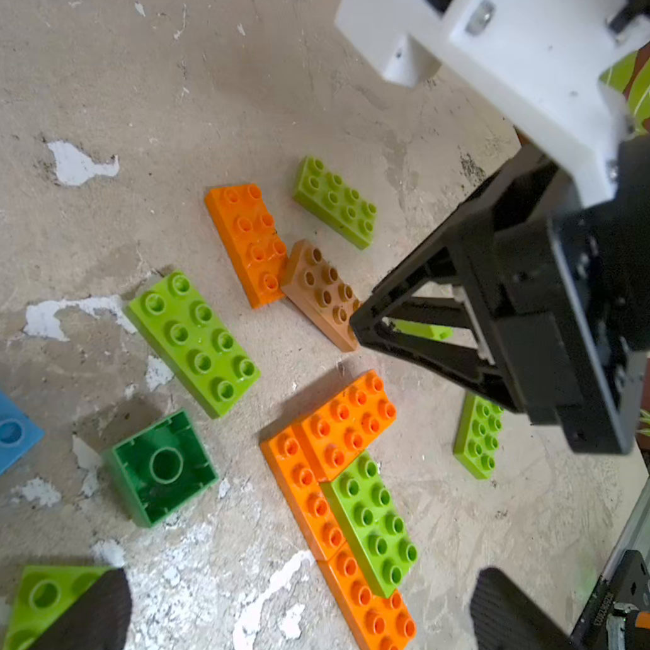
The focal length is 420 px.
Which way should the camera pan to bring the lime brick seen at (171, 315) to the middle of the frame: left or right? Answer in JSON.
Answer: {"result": "left"}
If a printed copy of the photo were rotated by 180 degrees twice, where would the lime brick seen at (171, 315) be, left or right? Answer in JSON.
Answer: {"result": "left"}
